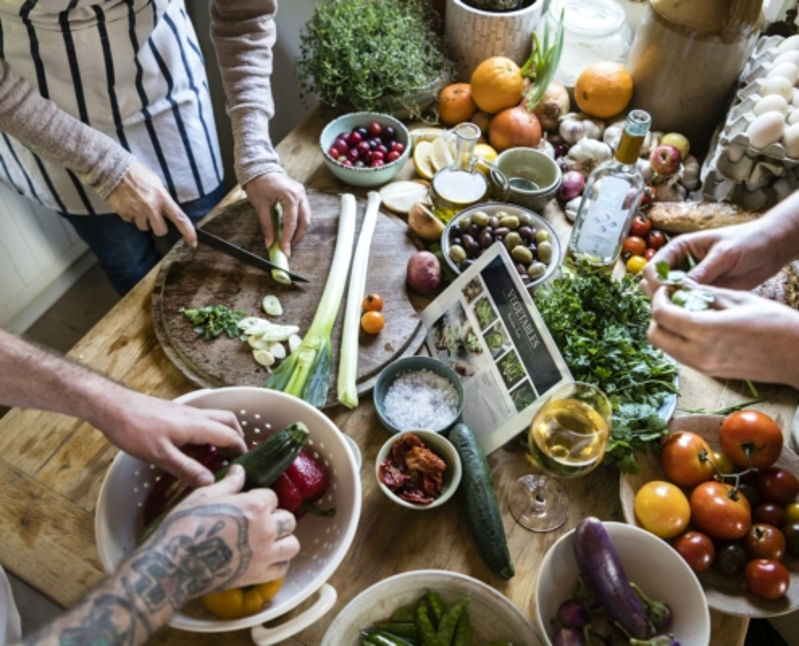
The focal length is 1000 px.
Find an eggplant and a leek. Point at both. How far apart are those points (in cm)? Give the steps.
Eggplant: pixel (609, 578), depth ≈ 110.7 cm
Leek: pixel (355, 307), depth ≈ 143.1 cm
Difference across the image ≈ 42.3 cm
Depth difference = 143.1 - 110.7 = 32.4 cm
Distance = sqrt(difference across the image^2 + depth difference^2) = sqrt(42.3^2 + 32.4^2) = 53.3 cm
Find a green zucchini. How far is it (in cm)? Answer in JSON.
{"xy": [257, 464], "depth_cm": 111.2}
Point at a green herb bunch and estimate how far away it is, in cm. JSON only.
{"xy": [612, 354], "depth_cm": 131.1}
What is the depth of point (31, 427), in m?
1.298
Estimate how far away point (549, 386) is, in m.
1.206
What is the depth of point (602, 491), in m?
1.286
